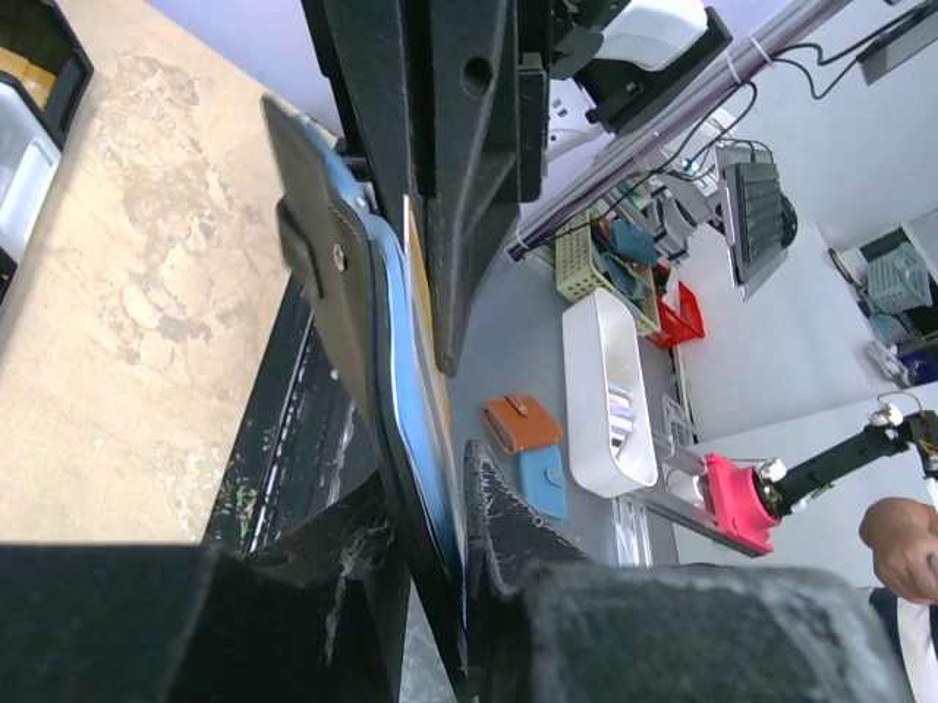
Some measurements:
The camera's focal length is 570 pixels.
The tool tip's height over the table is 381 millimeters.
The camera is 491 millimeters above the table.
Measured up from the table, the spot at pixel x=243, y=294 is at 0 millimeters.
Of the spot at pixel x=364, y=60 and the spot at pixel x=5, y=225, the spot at pixel x=5, y=225 is lower.
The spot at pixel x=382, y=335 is 416 millimeters above the table.
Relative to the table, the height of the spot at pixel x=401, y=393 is 416 millimeters.
